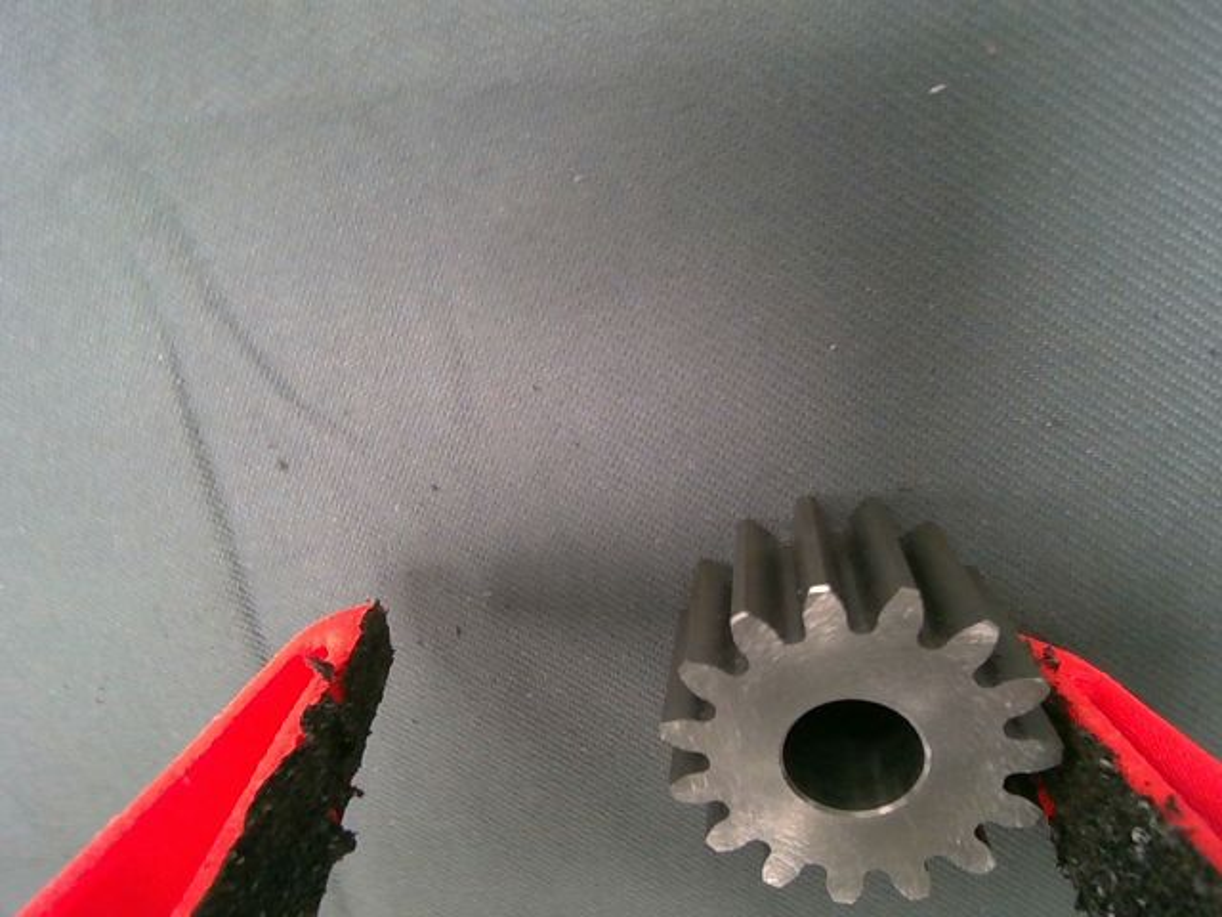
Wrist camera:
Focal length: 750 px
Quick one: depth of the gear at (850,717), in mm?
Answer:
95
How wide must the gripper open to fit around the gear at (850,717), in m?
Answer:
0.041
